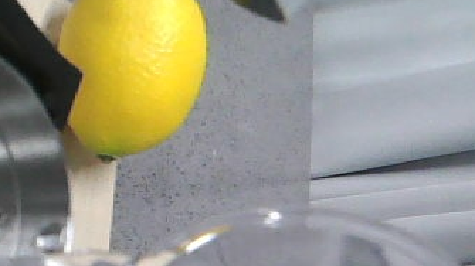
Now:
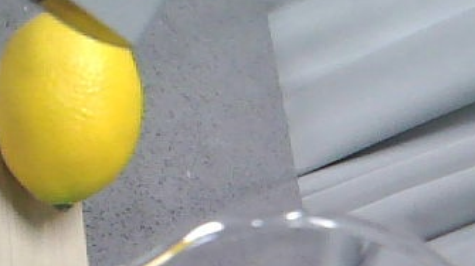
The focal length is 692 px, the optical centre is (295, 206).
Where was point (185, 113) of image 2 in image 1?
[222, 93]
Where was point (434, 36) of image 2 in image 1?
out of view
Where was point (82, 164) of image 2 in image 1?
[137, 122]
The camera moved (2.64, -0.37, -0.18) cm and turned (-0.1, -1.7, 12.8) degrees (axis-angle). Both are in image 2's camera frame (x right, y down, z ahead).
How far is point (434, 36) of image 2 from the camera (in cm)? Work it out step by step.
Match in image 1: out of view, so can't triangulate
Depth by eye ≈ 64.9 cm
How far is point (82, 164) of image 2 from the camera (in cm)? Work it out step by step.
Match in image 1: (137, 122)
Lens distortion: small
With the camera's turn undone = (137, 122) rotated by (0.1, 1.7, -12.8) degrees = (144, 156)
Shift in x = 144 - 82 = 62 px
Pixels from centre = 144 - 295 = -151 px
Depth = (focal length × move right - pixels from centre × move ahead) / shift = (692 × 2.64 - (-151) × (-0.18)) / 62 = (1826.88 - 27.18) / 62 = 1799.7 / 62 = 29.0 cm
